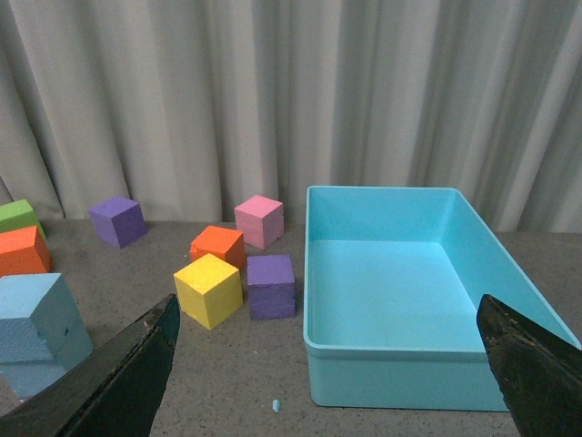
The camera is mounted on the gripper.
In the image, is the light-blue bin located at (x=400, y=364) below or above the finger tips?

below

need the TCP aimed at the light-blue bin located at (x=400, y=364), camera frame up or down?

down

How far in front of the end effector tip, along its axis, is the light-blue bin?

13.6 cm

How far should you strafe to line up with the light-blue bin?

right 8.7 cm

